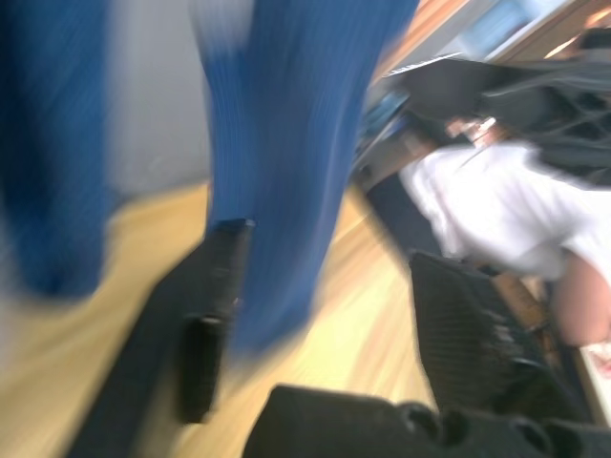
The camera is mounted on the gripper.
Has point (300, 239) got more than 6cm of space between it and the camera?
yes
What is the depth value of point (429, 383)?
8.3cm
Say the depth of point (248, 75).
9.5cm
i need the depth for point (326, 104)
9.9cm
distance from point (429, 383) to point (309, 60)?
8.0cm
